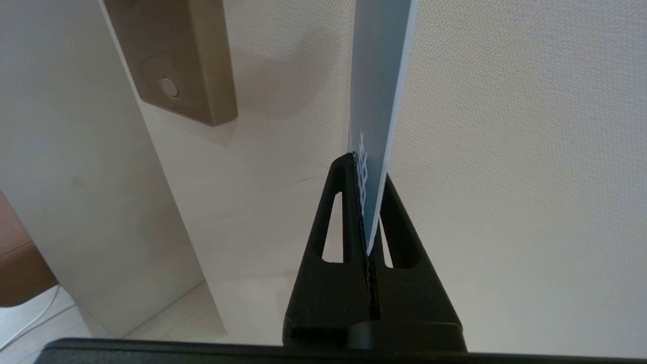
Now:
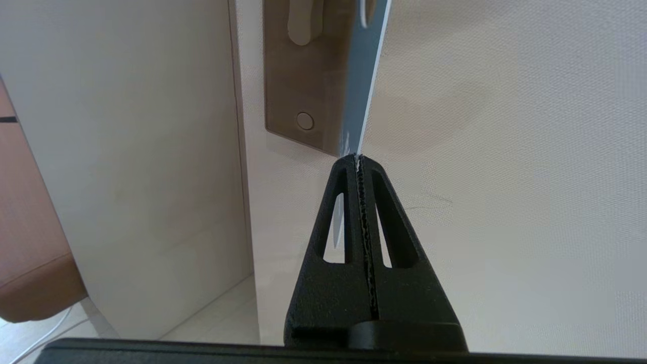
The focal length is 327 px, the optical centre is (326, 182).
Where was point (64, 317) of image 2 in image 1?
[50, 303]
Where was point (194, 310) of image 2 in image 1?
[177, 294]
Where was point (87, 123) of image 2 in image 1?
[30, 107]
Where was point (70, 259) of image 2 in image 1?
[32, 247]
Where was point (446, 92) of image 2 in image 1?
[297, 44]
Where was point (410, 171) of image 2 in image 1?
[292, 138]
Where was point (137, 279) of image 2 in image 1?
[110, 265]
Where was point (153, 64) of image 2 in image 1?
[97, 44]
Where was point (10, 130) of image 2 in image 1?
out of view
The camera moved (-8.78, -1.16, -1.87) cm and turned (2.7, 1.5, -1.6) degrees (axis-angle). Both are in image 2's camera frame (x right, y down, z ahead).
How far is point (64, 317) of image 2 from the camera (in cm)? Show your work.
In image 1: (50, 303)
Lens distortion: small
Without the rotation = (50, 303) rotated by (-2.7, -1.5, 1.6) degrees = (26, 316)
Shift in x = 26 − 64 = -38 px
Pixels from centre = 26 − 326 = -300 px
Depth = (focal length × move right − pixels from centre × move ahead) ÷ shift = (327 × (-8.78) − (-300) × (-1.87)) ÷ (-38) = (-2871.06 − 561) ÷ (-38) = -3432.06 ÷ (-38) = 90.3 cm
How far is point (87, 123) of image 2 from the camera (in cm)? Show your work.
In image 1: (30, 107)
Lens distortion: too large to triangulate
Estimated depth ≈ 50.1 cm
